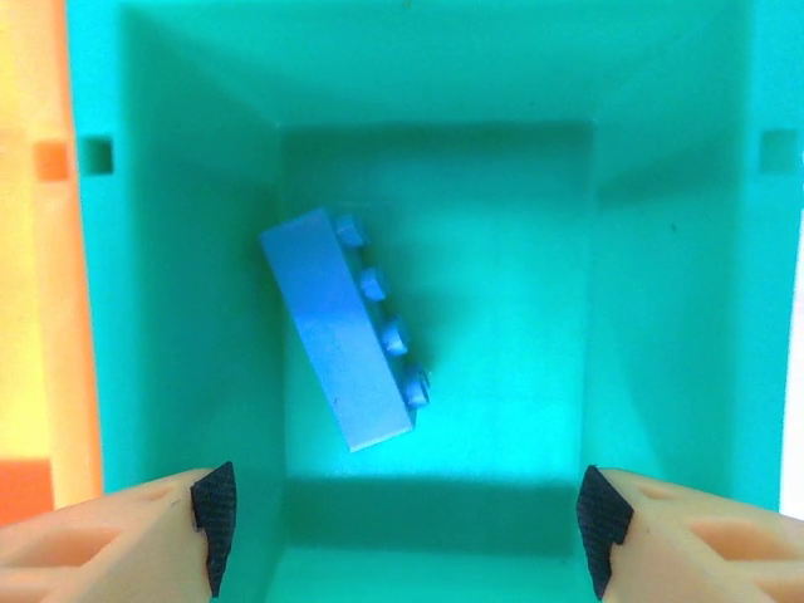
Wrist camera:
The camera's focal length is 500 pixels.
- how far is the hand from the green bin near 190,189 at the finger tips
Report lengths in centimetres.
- 7.6 centimetres away.
